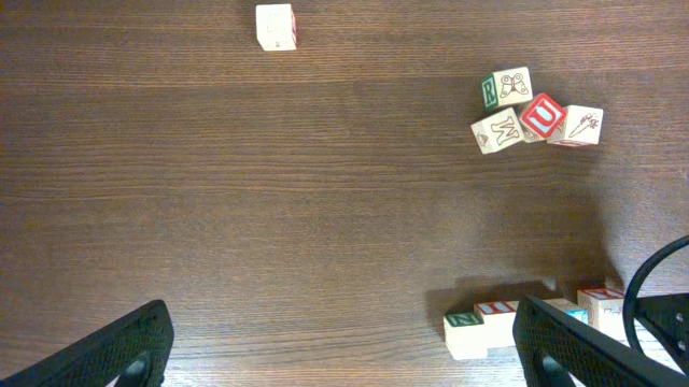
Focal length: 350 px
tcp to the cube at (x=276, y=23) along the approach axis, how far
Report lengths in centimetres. About 26.5 cm along the axis.
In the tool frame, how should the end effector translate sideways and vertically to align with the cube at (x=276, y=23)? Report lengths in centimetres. In the end effector's frame, pointing the fingers straight at the cube at (x=276, y=23) calls for a shift of 6.0 cm to the left and 7.3 cm up.
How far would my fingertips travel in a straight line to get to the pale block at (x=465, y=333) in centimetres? Looks like 25.8 cm.
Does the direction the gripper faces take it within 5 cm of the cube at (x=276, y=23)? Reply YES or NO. NO
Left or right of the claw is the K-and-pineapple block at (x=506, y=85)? Right!
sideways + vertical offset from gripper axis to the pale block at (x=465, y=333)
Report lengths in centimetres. It's 10.8 cm to the right and 17.7 cm down.
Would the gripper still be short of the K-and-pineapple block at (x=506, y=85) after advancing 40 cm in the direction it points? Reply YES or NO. NO
